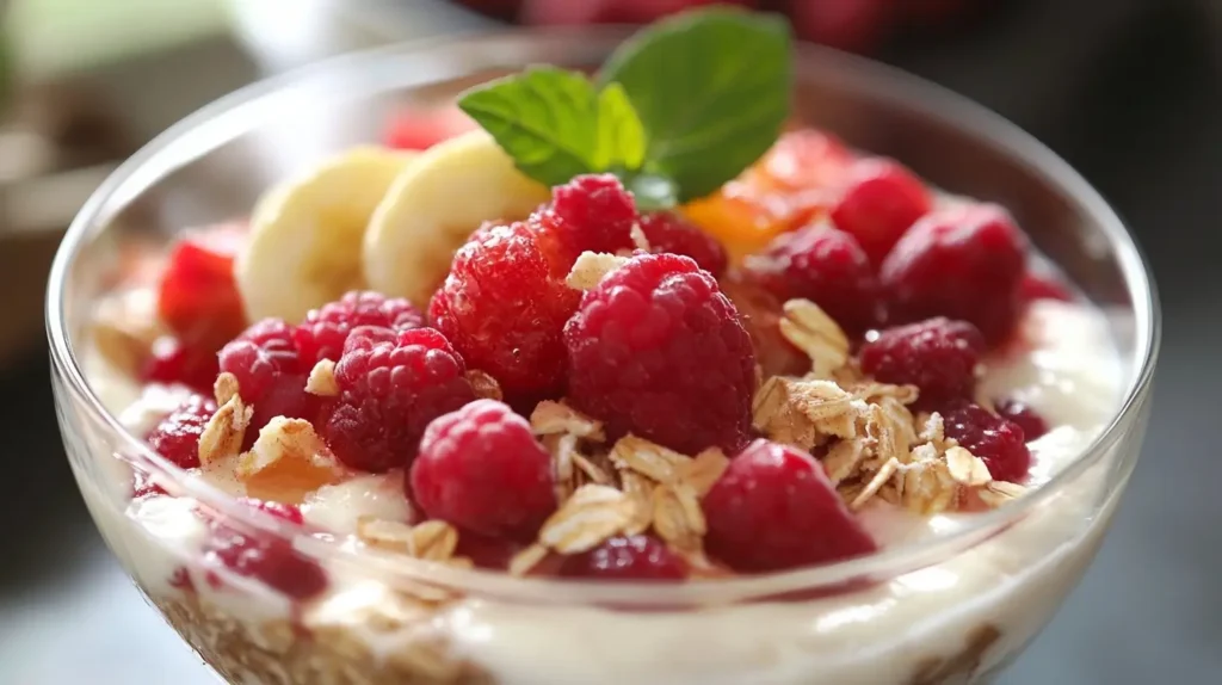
(1) Depth reading at the red raspberry located at (662, 357)?
Solution: Approximately 20.2 centimetres.
(2) depth from camera for pixel (117, 244)
Solution: 25.4 centimetres, roughly.
(3) Tell me how far into the scene the green mint garnish located at (652, 108) sits, measured from the camera.
Solution: It's about 26.0 centimetres away.
